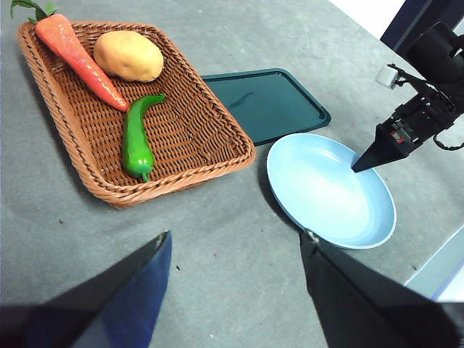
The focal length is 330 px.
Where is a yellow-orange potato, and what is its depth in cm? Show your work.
Position in the image: (129, 55)
Opposite edges: (121, 77), (137, 32)
Span in the image = √((137 - 121)² + (77 - 32)²) = 48 px
True span ≈ 6.4 cm
Depth = focal length × true span / span in the image = 330 × 6.4 / 48 = 44.0 cm
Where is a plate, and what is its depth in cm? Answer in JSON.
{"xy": [326, 194], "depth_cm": 47.9}
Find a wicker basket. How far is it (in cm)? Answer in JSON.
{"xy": [233, 154], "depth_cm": 40.2}
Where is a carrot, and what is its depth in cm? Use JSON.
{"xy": [80, 54], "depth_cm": 39.7}
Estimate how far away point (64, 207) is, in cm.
33.1
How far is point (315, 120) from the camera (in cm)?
58.9
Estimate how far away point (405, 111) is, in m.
0.43
